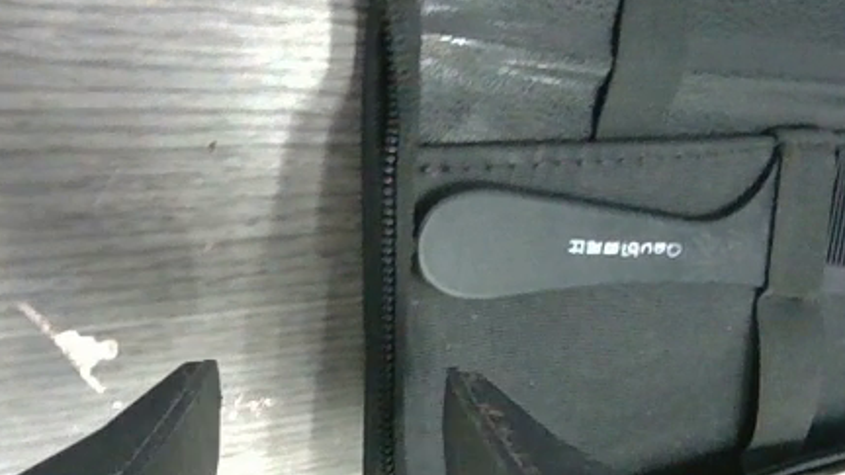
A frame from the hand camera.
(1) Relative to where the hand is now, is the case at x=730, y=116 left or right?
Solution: Right for the case at x=730, y=116.
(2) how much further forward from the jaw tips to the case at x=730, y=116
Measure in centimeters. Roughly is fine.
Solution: About 6 centimeters, forward only.
